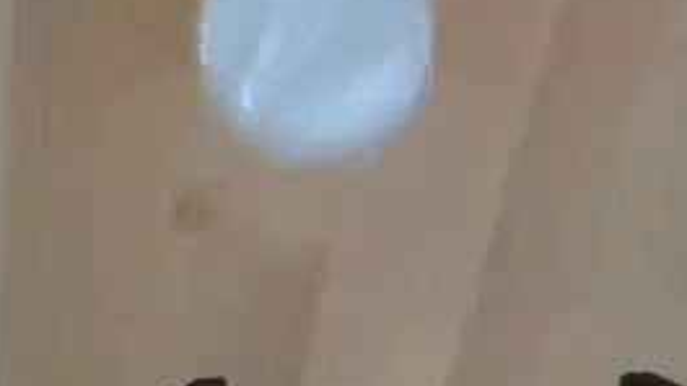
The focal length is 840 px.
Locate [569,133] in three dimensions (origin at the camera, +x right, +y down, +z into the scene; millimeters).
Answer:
(65, -17, 246)

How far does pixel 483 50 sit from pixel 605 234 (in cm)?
7.0

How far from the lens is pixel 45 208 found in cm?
23.3

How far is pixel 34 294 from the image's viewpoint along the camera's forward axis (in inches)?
9.48

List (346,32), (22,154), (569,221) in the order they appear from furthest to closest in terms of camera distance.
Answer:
(569,221)
(22,154)
(346,32)

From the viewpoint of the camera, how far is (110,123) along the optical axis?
0.23 meters

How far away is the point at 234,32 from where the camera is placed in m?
0.16

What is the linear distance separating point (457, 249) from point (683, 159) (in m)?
0.07

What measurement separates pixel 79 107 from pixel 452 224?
0.360ft

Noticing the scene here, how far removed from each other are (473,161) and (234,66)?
0.10 meters

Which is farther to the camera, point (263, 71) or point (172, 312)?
point (172, 312)

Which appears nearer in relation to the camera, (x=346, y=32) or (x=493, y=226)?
(x=346, y=32)

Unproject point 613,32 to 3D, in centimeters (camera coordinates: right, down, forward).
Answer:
(7.5, -4.4, 23.8)

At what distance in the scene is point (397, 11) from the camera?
0.16 m

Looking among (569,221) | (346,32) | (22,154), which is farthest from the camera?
(569,221)

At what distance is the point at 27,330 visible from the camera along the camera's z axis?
9.60 inches

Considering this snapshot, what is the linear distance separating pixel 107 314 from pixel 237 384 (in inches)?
1.79

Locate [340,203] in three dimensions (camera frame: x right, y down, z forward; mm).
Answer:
(-1, 3, 244)

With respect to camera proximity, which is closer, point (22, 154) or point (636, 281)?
point (22, 154)

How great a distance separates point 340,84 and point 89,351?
13.3cm

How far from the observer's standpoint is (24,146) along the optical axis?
0.23 metres

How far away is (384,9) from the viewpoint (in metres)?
0.16

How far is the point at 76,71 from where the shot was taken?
22.3 cm
